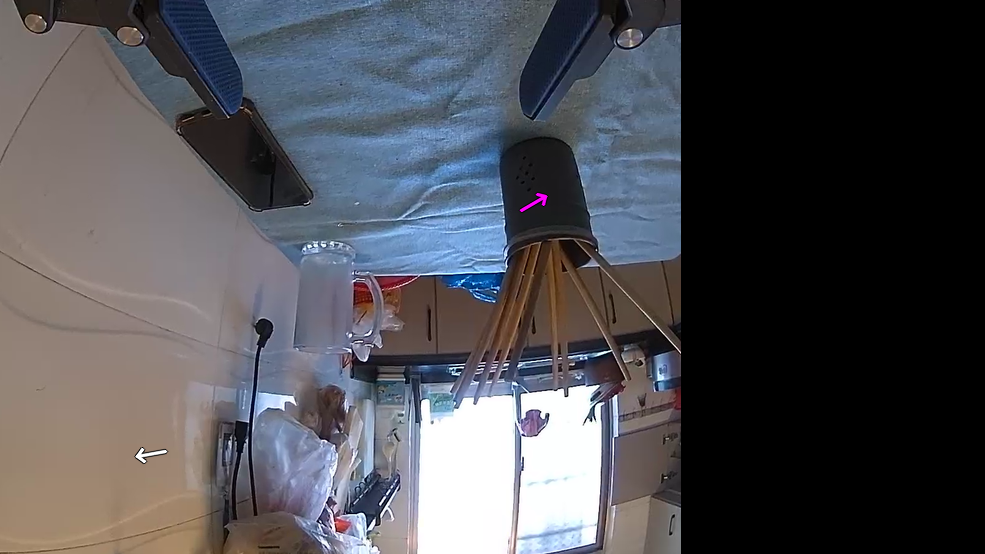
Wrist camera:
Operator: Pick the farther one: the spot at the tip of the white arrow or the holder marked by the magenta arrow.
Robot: spot at the tip of the white arrow
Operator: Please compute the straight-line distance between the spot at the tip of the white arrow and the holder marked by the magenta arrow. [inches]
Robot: 21.4
